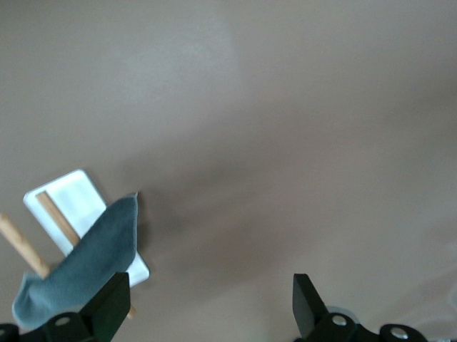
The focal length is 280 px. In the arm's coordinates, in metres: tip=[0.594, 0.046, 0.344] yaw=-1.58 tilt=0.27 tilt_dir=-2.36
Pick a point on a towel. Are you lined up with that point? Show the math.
Towel: at (105, 251)
Going straight down, the gripper lands at: (187, 157)
Gap right in the picture ≈ -0.133 m
Gap up in the picture ≈ -0.115 m
Picture right, in the arm's axes = (cos(yaw), sin(yaw)) = (cos(-1.58), sin(-1.58)) = (-0.009, -1.000)
Picture up, in the arm's axes = (-sin(yaw), cos(yaw)) = (1.000, -0.009)
Move = gap right · picture right + gap up · picture up = -0.133 · (-0.009, -1.000) + (-0.115) · (1.000, -0.009) = (-0.114, 0.134) m
New position = tip + move = (0.594, 0.046) + (-0.114, 0.134) = (0.480, 0.180) m
Length of the move = √((-0.114)² + 0.134²) = 0.176 m
Lined up (within 0.02 m)? 0.176 ≥ 0.02, so no
